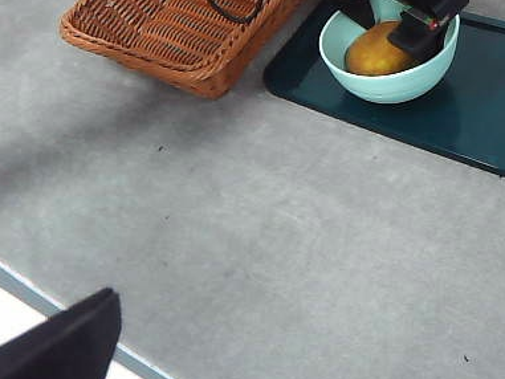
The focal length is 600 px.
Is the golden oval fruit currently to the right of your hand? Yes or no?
Yes
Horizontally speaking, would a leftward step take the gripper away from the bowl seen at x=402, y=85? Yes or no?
Yes
